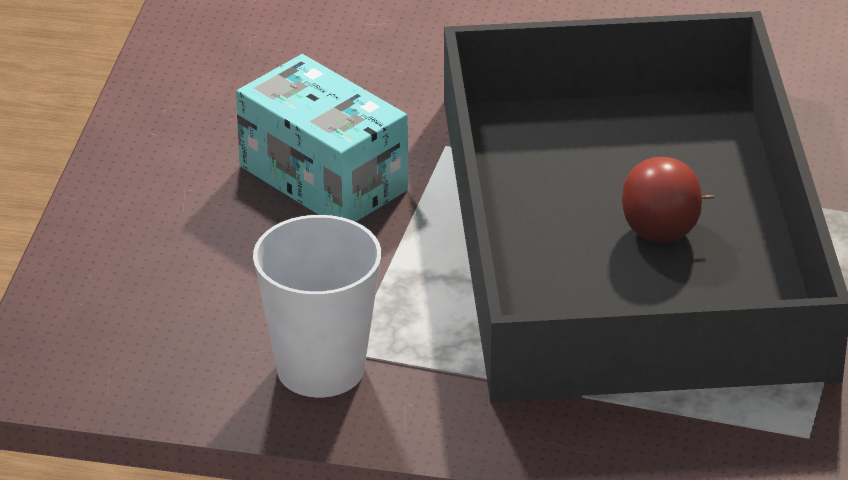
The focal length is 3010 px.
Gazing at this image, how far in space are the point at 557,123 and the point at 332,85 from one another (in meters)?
0.201

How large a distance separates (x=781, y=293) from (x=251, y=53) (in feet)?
1.742

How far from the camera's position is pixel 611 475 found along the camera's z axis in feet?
6.990

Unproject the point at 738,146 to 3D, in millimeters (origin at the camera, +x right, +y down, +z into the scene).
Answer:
(255, -76, 2436)

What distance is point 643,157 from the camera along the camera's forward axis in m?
2.424

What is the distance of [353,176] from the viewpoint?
233.3 cm

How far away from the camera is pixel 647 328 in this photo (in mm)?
2161

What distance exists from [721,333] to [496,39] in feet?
1.287

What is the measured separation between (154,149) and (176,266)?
15.5 cm

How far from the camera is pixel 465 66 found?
8.074 ft

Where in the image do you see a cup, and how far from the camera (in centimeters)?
(318, 300), 212.2 centimeters

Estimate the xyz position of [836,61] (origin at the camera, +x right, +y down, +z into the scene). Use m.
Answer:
(0.348, -0.150, 2.536)

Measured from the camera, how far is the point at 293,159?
2.360m

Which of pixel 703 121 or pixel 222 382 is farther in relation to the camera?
pixel 703 121

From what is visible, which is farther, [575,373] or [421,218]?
[421,218]

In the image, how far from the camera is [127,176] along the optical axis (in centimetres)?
241.1

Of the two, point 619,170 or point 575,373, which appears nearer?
point 575,373

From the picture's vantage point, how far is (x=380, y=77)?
8.265 feet
